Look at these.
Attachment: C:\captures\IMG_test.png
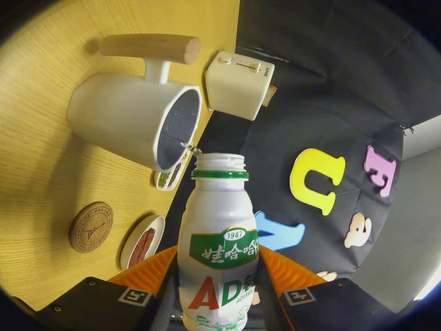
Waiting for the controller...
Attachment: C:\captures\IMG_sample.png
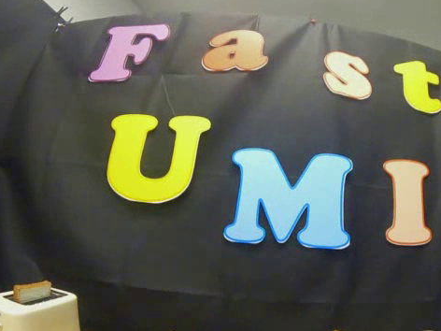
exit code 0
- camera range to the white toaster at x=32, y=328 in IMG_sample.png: 40.7 cm
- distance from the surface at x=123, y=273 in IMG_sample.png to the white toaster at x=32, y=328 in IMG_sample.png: 36.0 cm
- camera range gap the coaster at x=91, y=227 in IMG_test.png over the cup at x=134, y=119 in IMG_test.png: 7.0 cm
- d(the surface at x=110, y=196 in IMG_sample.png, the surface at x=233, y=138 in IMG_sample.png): 39.0 cm
